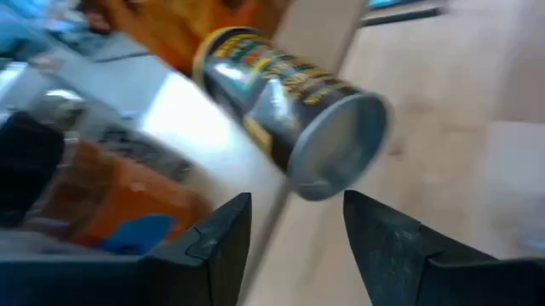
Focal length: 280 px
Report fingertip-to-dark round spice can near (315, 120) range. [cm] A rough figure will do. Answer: 3
